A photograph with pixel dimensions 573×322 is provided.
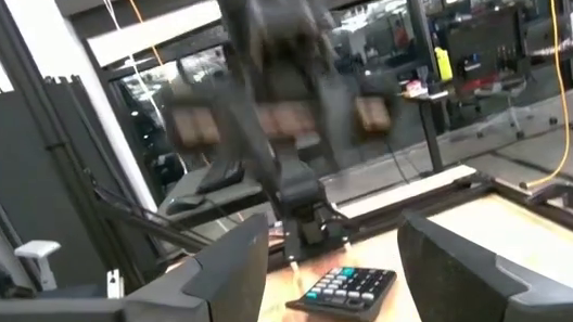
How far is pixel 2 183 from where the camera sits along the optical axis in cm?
248.4

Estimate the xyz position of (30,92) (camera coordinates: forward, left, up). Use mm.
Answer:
(573, 407, 109)

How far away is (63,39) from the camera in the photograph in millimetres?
3000

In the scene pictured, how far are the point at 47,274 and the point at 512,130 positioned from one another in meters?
3.601

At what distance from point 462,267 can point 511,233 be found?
56.0 centimetres

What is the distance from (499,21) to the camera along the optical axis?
77.40 inches

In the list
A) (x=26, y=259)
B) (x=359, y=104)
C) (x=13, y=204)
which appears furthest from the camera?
(x=13, y=204)

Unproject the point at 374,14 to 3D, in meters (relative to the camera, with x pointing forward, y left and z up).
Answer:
(3.315, -0.853, 1.408)

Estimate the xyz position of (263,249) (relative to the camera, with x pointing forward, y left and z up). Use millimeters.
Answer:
(92, 6, -23)

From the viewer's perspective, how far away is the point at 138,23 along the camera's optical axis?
3113 millimetres

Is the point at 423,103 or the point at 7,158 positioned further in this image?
the point at 7,158

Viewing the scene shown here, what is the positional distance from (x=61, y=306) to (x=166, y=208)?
104.9 centimetres

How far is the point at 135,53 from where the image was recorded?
319.7 cm

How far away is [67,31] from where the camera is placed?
3063 millimetres

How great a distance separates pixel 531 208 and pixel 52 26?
3.521 m

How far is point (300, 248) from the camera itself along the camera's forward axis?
25.99 inches

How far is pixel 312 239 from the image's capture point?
26.02 inches

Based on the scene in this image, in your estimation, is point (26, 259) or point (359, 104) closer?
point (359, 104)

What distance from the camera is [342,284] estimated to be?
20.33 inches

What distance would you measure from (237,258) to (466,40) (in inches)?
90.71

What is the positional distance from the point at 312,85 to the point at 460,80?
6.998 feet

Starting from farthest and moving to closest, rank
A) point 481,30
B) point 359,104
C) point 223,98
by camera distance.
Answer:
point 481,30, point 359,104, point 223,98

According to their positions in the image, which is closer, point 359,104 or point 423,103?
point 359,104
